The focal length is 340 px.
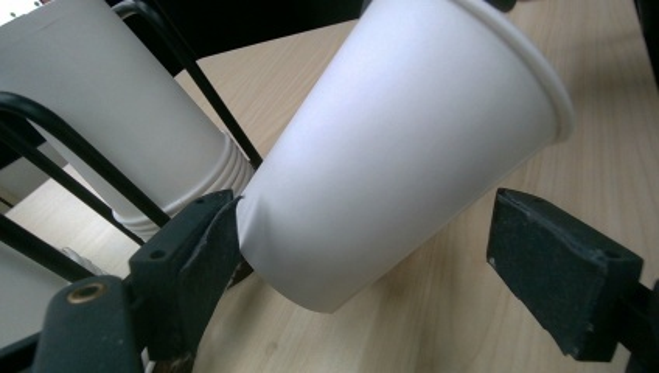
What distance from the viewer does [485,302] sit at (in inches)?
5.38

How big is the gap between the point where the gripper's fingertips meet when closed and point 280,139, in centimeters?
3.8

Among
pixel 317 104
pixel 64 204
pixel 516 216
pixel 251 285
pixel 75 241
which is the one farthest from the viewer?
pixel 64 204

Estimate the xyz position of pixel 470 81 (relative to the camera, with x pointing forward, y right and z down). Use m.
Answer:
(0.086, 0.036, -0.027)

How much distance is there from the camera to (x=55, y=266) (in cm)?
12.3

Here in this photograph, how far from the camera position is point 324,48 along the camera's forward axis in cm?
41.1

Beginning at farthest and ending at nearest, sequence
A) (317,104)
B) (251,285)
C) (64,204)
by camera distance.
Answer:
(64,204)
(251,285)
(317,104)

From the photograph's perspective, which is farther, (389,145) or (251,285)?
(251,285)

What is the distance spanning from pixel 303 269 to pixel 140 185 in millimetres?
95

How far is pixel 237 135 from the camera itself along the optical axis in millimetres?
198

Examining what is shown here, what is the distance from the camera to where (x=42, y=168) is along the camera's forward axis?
173 mm

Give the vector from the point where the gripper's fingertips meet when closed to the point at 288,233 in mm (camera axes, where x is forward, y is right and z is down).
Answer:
(0, -24, 8)

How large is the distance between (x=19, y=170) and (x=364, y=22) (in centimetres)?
162.5

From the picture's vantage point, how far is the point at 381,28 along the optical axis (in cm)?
9.6

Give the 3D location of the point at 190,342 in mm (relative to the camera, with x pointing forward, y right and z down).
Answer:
(67, -28, 31)

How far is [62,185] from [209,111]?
24.1cm

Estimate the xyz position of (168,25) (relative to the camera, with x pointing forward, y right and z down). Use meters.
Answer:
(0.163, -0.079, -0.079)

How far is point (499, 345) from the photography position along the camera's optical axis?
0.12 meters

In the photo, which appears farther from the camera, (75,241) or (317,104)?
(75,241)

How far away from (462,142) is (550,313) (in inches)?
1.78

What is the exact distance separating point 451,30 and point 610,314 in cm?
7.1

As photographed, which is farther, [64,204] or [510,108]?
[64,204]

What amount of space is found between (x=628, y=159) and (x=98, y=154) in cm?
23.7

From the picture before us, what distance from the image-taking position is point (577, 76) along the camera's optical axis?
0.21 m

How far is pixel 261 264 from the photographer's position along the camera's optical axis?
0.12m

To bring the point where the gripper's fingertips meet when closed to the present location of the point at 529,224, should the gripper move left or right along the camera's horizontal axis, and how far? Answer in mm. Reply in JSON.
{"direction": "right", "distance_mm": 37}

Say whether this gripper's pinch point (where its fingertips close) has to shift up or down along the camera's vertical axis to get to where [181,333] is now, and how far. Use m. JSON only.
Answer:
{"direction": "down", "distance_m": 0.021}
